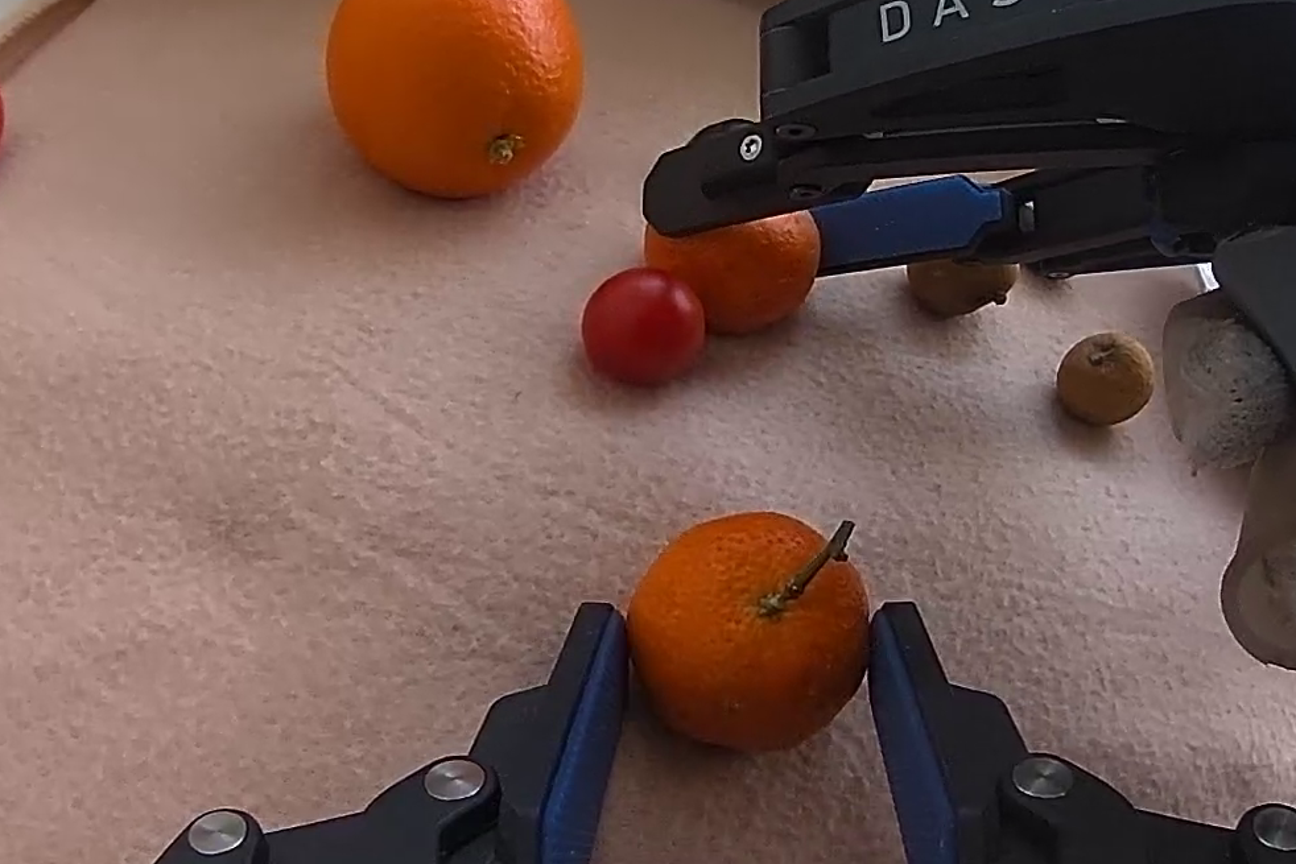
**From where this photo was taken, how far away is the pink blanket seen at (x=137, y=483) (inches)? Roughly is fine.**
About 4 inches from the camera.

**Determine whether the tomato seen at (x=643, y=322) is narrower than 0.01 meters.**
no

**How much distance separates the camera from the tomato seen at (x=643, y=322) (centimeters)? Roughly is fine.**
Roughly 16 centimeters from the viewpoint.

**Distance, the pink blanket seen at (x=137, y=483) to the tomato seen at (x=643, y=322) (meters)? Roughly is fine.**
~0.10 meters

